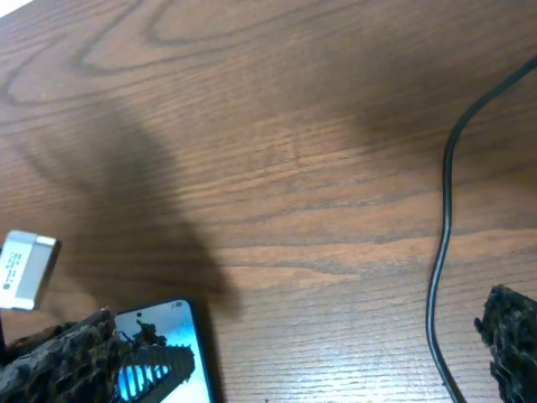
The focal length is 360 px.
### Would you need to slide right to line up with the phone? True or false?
False.

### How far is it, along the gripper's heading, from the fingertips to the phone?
77 millimetres.

